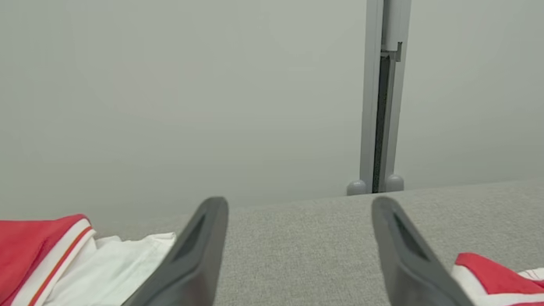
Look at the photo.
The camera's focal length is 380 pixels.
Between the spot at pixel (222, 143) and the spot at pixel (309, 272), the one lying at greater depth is the spot at pixel (222, 143).
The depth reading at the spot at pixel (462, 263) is 9 inches.
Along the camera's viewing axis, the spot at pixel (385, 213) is 4 inches out.
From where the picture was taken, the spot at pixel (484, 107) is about 28 inches away.
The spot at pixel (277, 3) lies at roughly 25 inches from the camera.
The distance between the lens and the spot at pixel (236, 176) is 28 inches.
